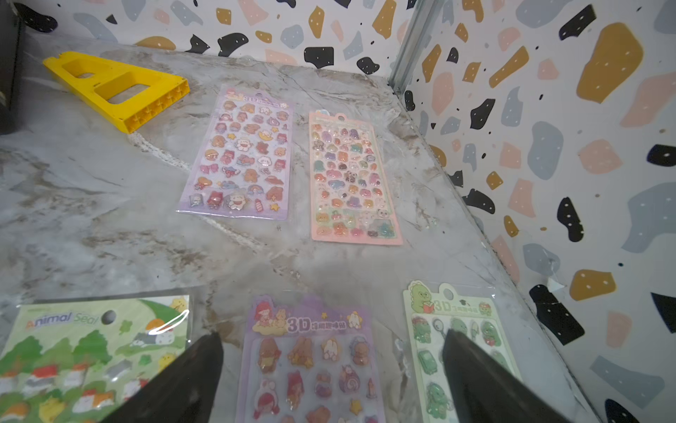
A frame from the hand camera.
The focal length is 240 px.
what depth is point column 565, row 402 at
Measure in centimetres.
The camera is 19.0 cm from point column 565, row 402.
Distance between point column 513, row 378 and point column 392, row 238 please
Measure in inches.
Roughly 6.9 in in a straight line.
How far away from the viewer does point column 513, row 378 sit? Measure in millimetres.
It's about 69 mm away.
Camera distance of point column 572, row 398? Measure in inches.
Estimated at 7.6 in.
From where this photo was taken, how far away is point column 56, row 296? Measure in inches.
I'd say 6.1 in.
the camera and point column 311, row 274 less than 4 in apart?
No.
